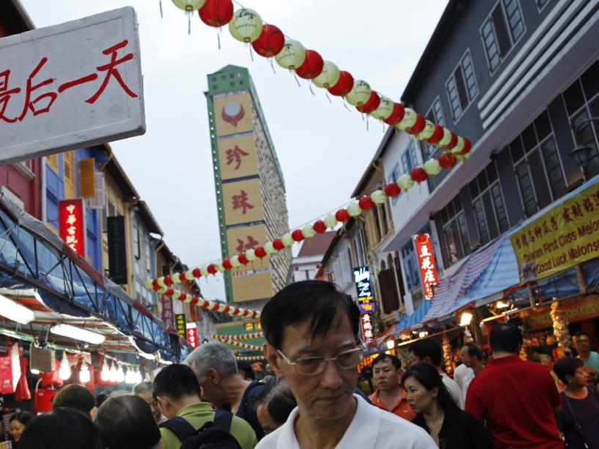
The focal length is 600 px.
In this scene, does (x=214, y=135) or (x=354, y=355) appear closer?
(x=354, y=355)

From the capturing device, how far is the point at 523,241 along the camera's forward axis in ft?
42.5

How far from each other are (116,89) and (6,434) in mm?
9973

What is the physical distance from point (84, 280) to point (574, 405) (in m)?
6.18

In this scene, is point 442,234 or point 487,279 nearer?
point 487,279

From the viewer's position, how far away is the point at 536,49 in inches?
474

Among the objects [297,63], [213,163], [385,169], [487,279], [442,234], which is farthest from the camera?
[213,163]

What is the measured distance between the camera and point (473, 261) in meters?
15.9

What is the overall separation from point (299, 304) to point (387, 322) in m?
28.7

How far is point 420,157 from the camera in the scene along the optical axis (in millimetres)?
20114

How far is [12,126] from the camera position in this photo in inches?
137

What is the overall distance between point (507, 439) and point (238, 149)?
61.4 metres

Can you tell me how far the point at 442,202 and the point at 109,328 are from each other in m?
11.9

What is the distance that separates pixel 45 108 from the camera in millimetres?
3450

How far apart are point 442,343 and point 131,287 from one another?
12.7 metres

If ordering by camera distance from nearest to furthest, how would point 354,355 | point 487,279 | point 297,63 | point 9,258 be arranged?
point 354,355
point 9,258
point 297,63
point 487,279

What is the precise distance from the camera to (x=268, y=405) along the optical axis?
3.72m

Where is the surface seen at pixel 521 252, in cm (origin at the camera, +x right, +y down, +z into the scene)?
(479, 61, 1297)

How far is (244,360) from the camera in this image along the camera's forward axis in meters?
51.7

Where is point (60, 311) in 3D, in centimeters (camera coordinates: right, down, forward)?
(-292, 106, 743)

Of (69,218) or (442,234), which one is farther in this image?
(442,234)

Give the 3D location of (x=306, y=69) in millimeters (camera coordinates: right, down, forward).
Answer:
(122, -2544, 9890)

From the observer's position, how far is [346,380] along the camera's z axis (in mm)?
1753
